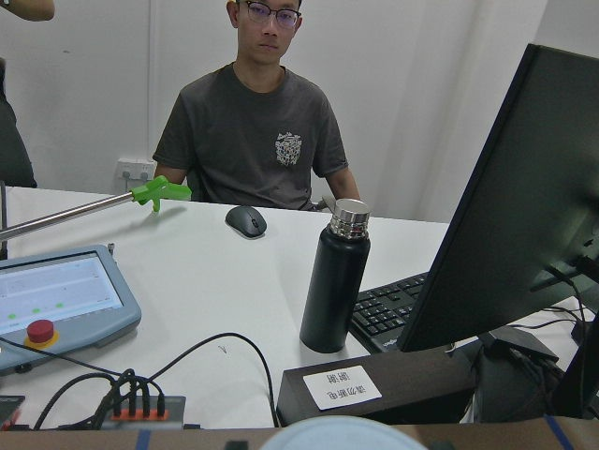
1. the black bottle, width
Give it in centimeters. Leave out the unit.
7
2. Work out how far the monitor near x=520, y=241 is from the camera's viewpoint. Give it in centimeters. Leave out the unit.
45
3. need distance the monitor near x=520, y=241 to the black bottle near x=343, y=244
Give it in centimeters. Leave out the unit.
21
